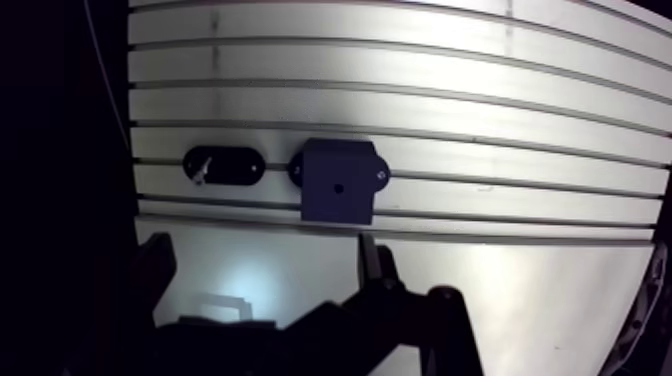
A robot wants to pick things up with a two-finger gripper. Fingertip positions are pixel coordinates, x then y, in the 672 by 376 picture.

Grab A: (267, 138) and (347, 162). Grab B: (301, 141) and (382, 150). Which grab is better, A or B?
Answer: B

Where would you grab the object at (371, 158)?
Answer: [[298, 177], [381, 182]]

